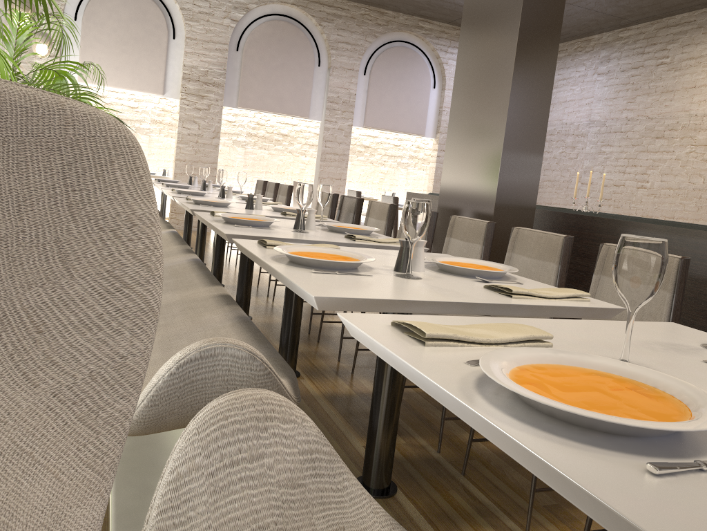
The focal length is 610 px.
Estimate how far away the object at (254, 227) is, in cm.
281.7
